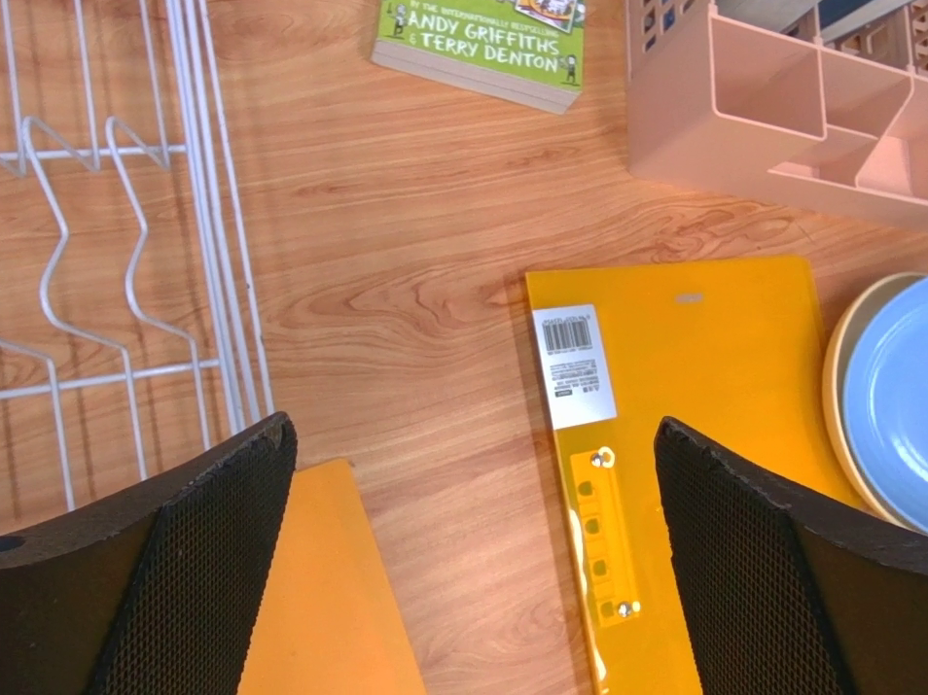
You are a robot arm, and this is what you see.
Operator: When the yellow plate seen at (872, 299) is moved over to the dish rack seen at (54, 365), does it end up farther from the camera or closer to it?
Robot: closer
Operator: Consider the yellow folder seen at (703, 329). Is the book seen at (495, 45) to its right or its left in the image?
Robot: left
Operator: Imagine sliding the book seen at (495, 45) to where the yellow plate seen at (872, 299) is: how far left/right, up/down and forward/back does it go, by the camera's axes?
Robot: 277 mm right / 149 mm down / 73 mm forward
Operator: Judging by the image, which way, down or up, should the dish rack seen at (54, 365) go to reach the book?
Robot: up
Operator: The yellow plate seen at (872, 299) is the destination. Which way should the dish rack seen at (54, 365) be pushed: left or right?
Robot: right
Operator: For reaching the book, does the yellow folder go up or down in the picture?
Robot: up
Operator: Can you tell me whether moving the gripper 400 mm forward would leave its fingertips short of the yellow folder?
Robot: no
